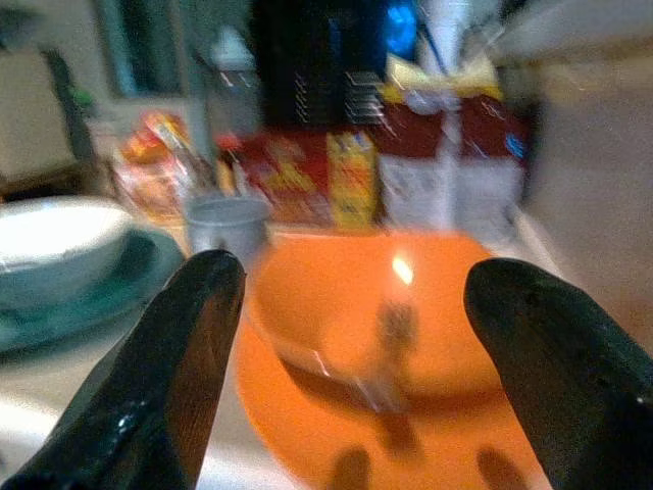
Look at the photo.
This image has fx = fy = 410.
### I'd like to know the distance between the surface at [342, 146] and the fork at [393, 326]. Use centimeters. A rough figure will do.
Roughly 26 cm in a straight line.

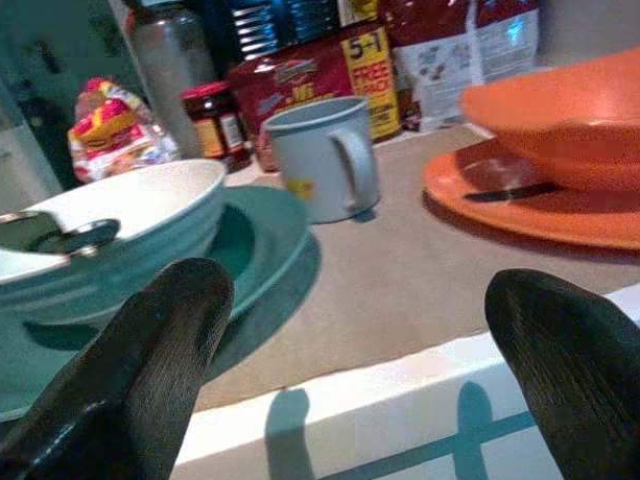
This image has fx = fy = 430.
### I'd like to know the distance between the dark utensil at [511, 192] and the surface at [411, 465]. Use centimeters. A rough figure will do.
Roughly 18 cm in a straight line.

